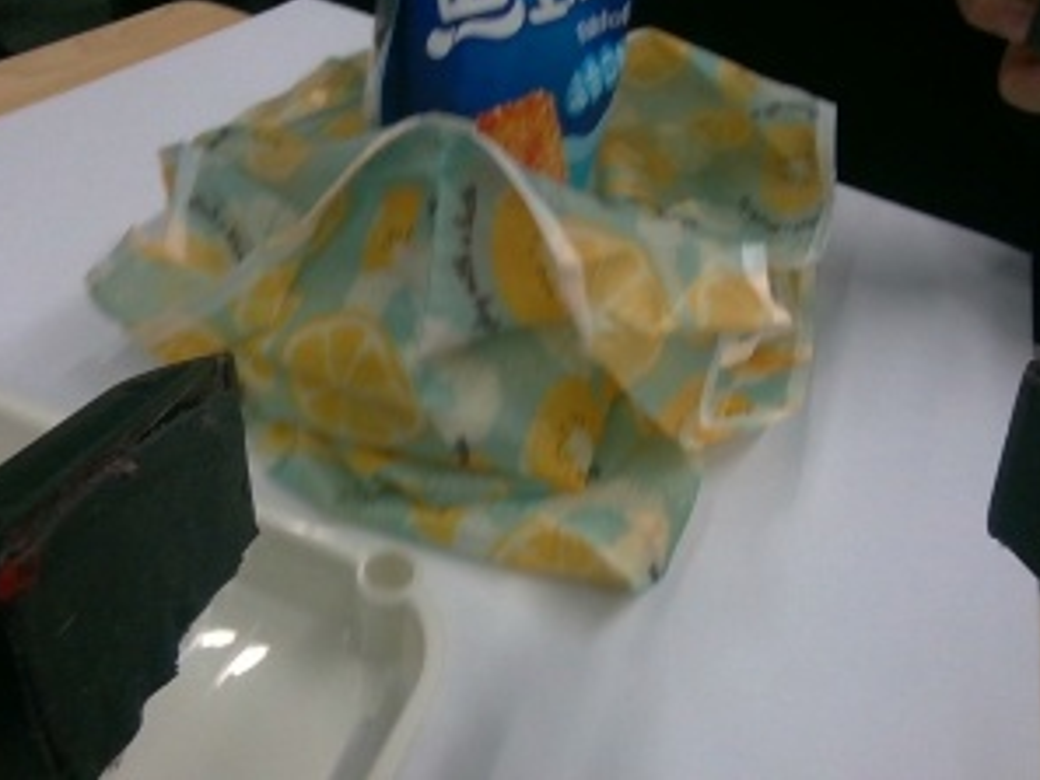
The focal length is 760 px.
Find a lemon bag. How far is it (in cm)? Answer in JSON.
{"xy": [505, 334], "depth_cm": 21.3}
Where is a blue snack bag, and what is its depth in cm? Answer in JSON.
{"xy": [505, 12], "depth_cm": 22.8}
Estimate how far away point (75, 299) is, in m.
0.295
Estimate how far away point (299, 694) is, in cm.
20.1
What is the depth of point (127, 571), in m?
0.068
